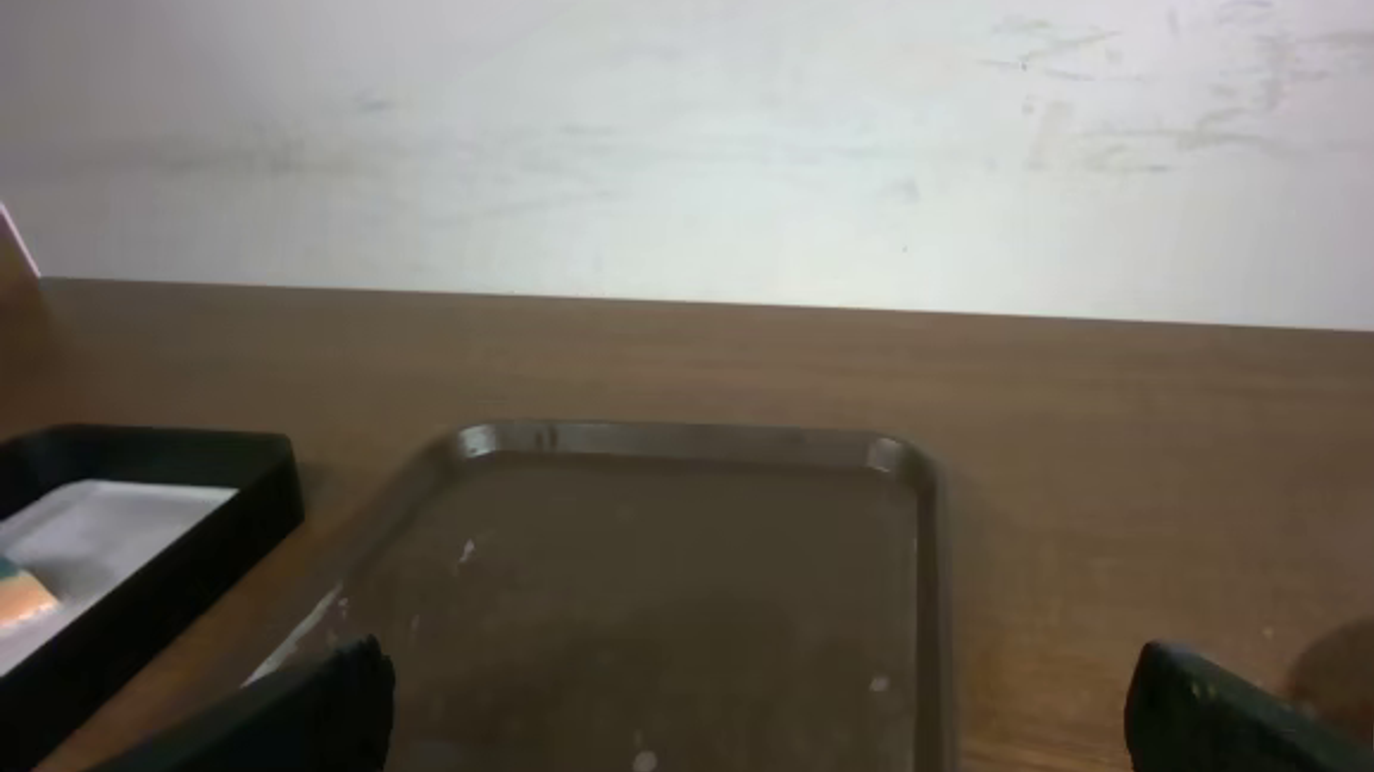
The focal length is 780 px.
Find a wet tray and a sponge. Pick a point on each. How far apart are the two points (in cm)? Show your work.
Wet tray: at (644, 594), depth ~ 35.6 cm
Sponge: at (39, 601), depth ~ 36.2 cm
Difference across the image ~ 28.7 cm
Depth difference = 36.2 - 35.6 = 0.6 cm
Distance = sqrt(difference across the image**2 + depth difference**2) = sqrt(28.7**2 + 0.6**2) = 28.7 cm
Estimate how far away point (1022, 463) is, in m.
0.436
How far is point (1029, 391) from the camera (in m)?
0.507
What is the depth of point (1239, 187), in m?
0.532
